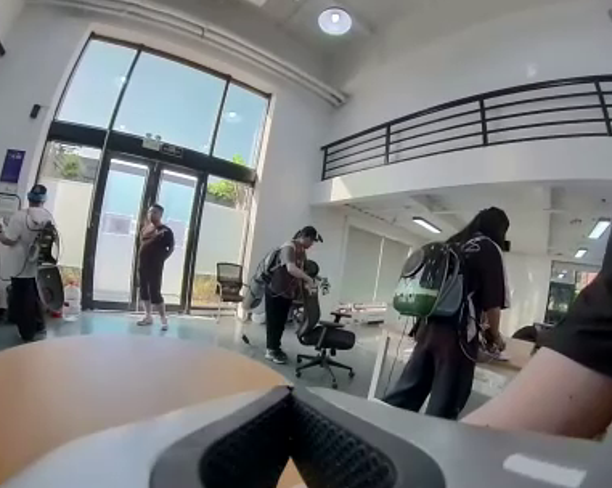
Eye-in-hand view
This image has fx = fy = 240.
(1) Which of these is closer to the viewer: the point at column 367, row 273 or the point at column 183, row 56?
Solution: point at column 183, row 56
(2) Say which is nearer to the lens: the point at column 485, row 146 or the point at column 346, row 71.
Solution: point at column 485, row 146
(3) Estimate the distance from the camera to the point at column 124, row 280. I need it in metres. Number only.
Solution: 3.14
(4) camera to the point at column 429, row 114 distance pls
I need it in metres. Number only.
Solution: 3.30
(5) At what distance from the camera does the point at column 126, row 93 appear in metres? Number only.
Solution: 2.99
